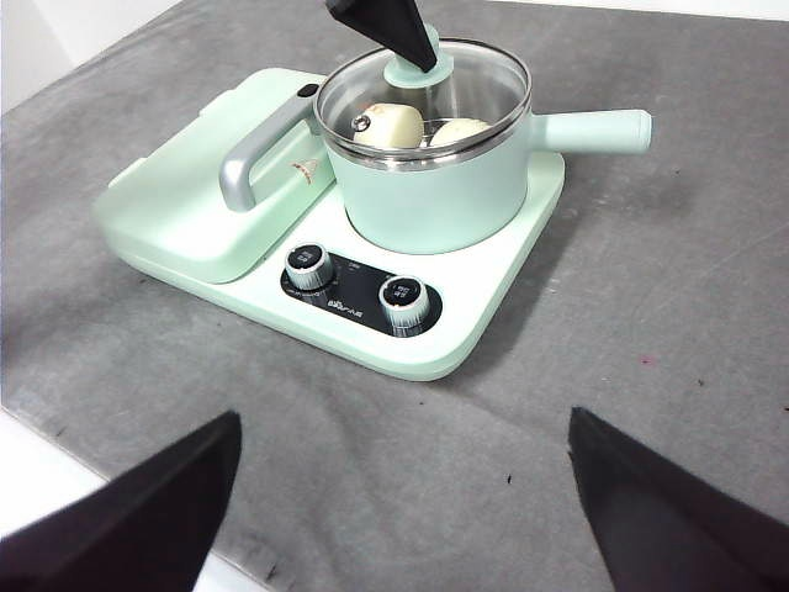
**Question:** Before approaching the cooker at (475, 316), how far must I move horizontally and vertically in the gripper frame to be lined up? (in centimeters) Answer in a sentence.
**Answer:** The in-plane displacement from the gripper axis to the cooker at (475, 316) amounts to 4.8 cm right and 7.9 cm down.

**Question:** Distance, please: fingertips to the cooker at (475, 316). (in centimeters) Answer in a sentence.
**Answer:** Measured at the fingertips, my distance to the cooker at (475, 316) is 26.1 cm.

